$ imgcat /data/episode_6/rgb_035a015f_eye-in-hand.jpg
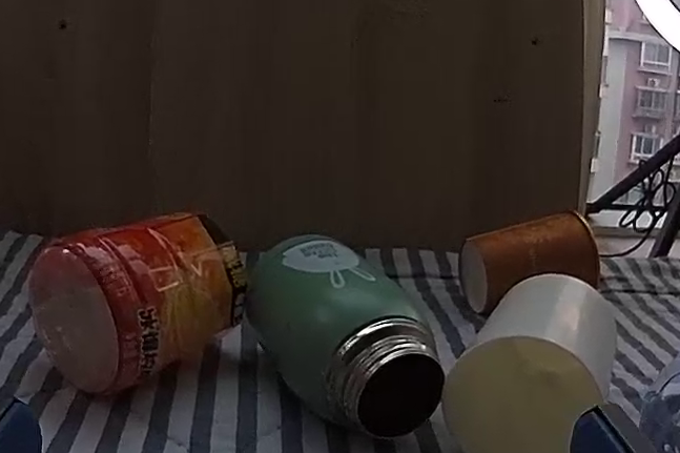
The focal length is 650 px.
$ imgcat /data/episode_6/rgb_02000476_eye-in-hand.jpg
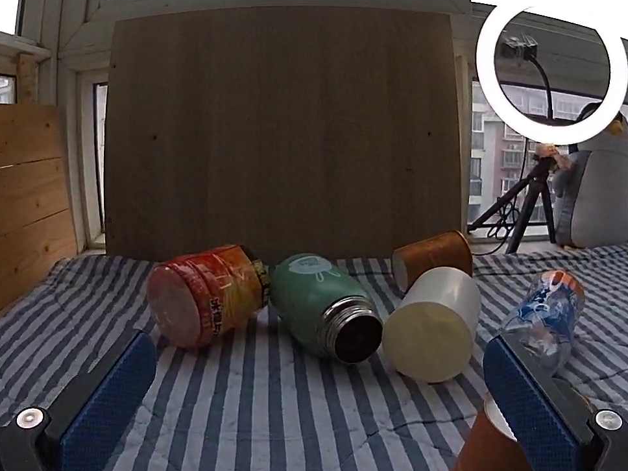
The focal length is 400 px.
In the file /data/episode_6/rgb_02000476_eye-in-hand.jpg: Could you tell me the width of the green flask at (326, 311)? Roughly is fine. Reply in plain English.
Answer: About 7 centimeters.
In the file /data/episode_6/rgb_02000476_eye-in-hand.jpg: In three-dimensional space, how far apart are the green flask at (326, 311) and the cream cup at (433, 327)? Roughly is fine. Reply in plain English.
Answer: Approximately 9 centimeters.
